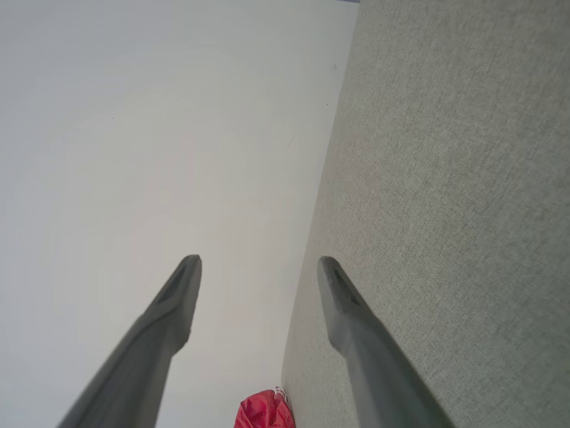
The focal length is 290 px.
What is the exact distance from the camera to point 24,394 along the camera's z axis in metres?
0.834

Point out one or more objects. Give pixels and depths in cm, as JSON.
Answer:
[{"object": "garment", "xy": [263, 411], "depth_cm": 50.6}]

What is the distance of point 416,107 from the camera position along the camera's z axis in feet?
0.648

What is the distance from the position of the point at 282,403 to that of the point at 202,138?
1.677ft

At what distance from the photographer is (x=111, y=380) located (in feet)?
0.197

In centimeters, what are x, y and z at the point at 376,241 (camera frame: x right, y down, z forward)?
(7.1, 2.2, 23.9)

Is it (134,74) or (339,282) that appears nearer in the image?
(339,282)

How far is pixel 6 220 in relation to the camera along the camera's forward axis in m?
0.576

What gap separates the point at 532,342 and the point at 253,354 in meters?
0.767

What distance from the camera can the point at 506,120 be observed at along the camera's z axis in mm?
137

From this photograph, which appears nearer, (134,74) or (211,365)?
(134,74)

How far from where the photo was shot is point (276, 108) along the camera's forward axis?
0.569 m

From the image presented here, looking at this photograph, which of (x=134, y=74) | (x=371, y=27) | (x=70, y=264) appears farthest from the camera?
(x=70, y=264)

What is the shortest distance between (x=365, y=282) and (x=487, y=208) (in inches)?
4.89

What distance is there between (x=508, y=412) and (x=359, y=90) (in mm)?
259

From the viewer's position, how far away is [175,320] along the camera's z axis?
81mm

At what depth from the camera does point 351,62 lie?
12.89 inches

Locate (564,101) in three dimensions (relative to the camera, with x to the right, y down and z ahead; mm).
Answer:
(104, -42, 114)
